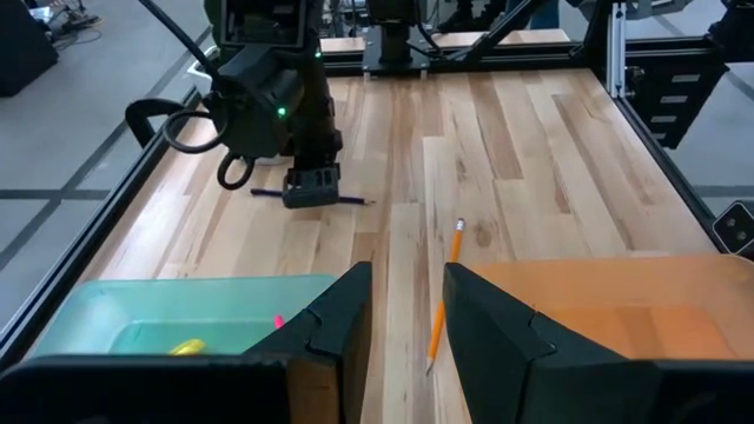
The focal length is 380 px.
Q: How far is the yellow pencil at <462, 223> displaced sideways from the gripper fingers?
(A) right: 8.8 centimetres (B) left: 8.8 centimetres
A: (A) right: 8.8 centimetres
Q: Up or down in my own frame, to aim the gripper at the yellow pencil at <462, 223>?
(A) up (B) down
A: (B) down
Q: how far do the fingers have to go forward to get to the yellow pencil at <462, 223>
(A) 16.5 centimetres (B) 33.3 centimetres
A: (B) 33.3 centimetres
